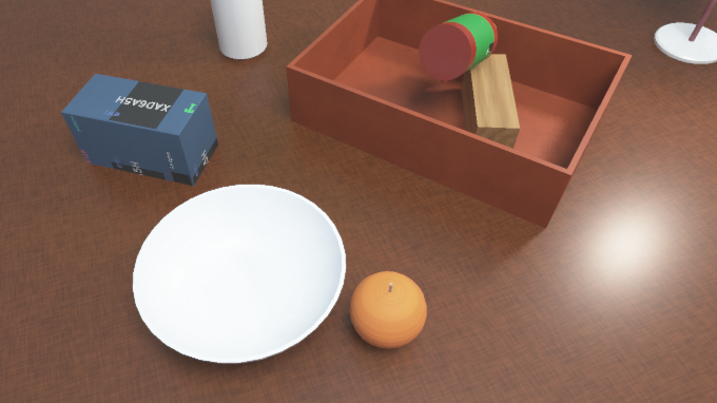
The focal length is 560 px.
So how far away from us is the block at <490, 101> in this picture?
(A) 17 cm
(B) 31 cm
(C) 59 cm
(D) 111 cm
(C)
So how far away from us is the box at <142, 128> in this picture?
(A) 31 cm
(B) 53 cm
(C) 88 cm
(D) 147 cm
(B)
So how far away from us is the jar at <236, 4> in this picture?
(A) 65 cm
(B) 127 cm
(A)
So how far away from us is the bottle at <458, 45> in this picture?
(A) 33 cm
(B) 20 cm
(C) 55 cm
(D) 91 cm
(C)
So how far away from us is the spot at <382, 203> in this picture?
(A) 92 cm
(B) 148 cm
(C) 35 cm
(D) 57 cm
(D)
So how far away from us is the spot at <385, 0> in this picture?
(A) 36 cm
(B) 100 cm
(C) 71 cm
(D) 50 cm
(C)
